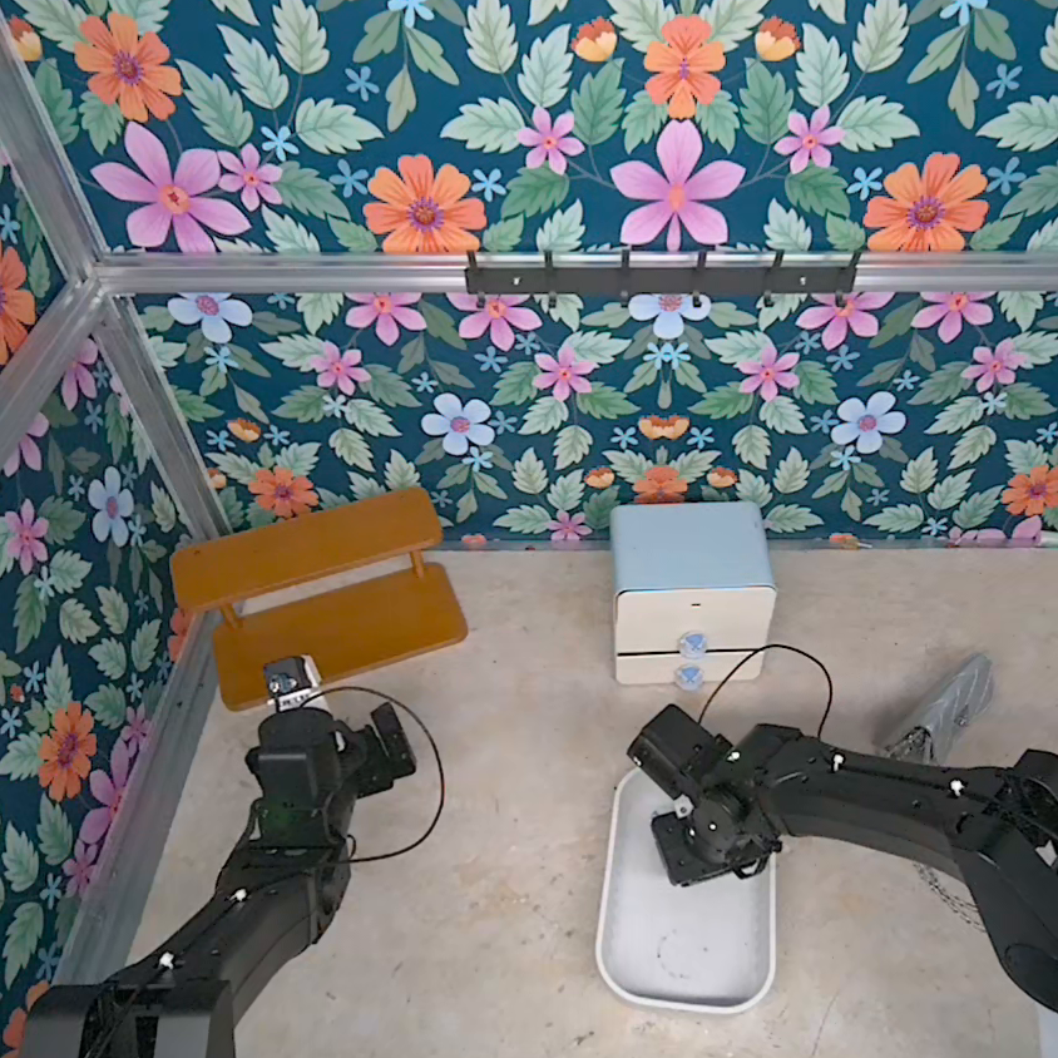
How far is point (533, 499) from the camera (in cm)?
120.4
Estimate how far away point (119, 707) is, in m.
1.052
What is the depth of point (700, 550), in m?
1.001
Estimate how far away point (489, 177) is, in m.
0.888
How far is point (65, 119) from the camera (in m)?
0.847
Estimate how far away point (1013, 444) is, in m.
1.139
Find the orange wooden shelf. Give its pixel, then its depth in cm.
(419, 611), 116.1 cm
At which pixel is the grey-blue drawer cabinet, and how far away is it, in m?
(692, 589), 0.964 m
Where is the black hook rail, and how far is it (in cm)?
(779, 277), 93.6 cm
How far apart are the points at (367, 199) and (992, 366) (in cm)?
70.5
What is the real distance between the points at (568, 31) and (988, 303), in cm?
51.9
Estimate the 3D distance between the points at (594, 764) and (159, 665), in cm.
56.8
